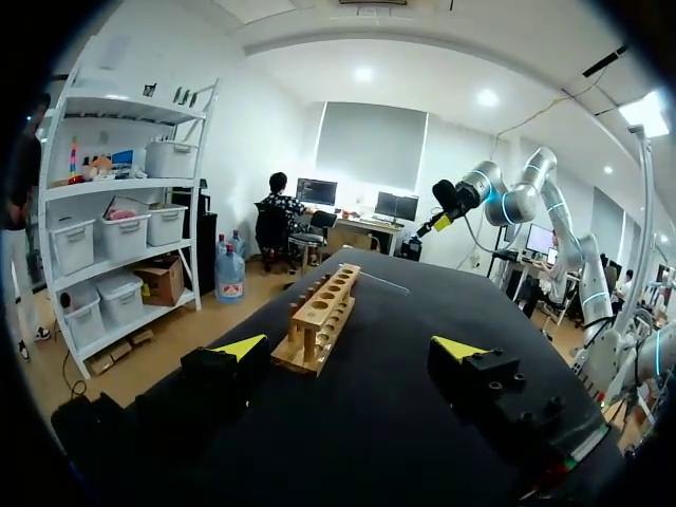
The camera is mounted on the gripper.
distance camera to point (x=522, y=143):
2.20 m
point (x=488, y=231) distance from lens:
2.67 m
the wooden rack at (x=322, y=315) vs point (x=255, y=149) farther:
point (x=255, y=149)
point (x=267, y=412) depth value:
0.18 m
distance camera to point (x=515, y=249):
2.19 m
Euclidean point (x=255, y=149)–the wooden rack at (x=322, y=315):
2.59 m
